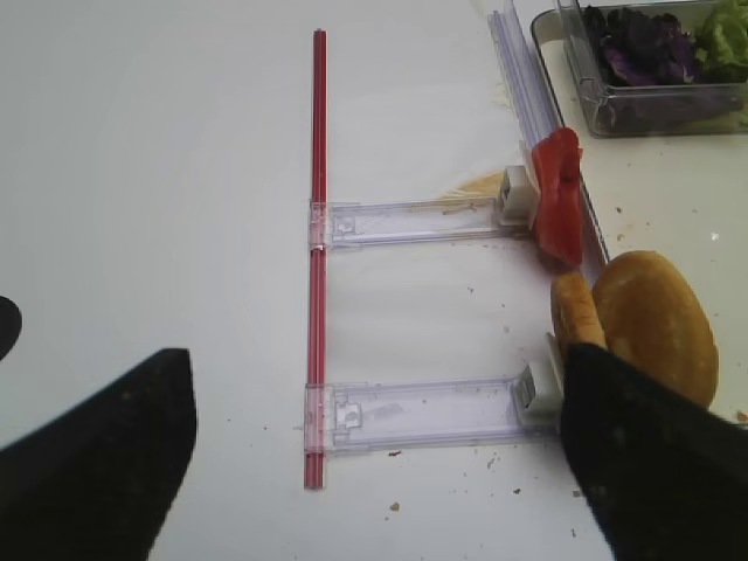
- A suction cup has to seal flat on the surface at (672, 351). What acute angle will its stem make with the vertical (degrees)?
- 67 deg
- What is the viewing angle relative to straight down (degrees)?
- 31 deg
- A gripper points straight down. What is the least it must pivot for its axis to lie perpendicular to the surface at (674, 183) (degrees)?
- 0 deg
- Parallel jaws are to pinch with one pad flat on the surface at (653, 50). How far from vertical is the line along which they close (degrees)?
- 10 deg
